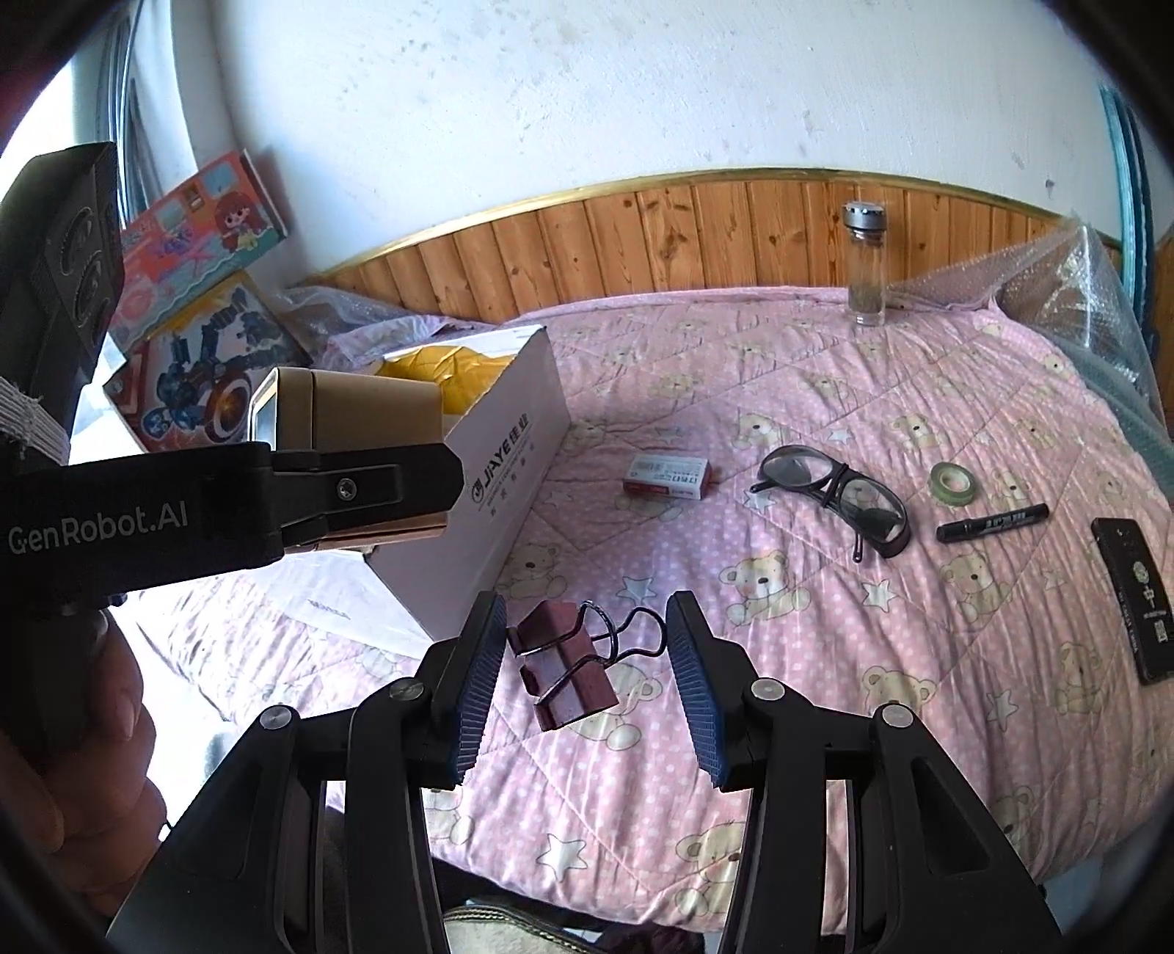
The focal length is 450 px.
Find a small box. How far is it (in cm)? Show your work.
Location: (662, 475)
Edges: (626, 472), (710, 480)
Size in pixels = sqrt((710 - 626)^2 + (480 - 472)^2) = 84 px
Real size ≈ 7.4 cm
Depth = focal length * real size / size in pixels = 450 * 7.4 / 84 = 39.6 cm
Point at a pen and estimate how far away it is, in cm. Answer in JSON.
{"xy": [960, 531], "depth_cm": 25.8}
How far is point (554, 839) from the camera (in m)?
0.194
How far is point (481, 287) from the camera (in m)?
0.832
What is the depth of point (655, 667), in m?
0.267
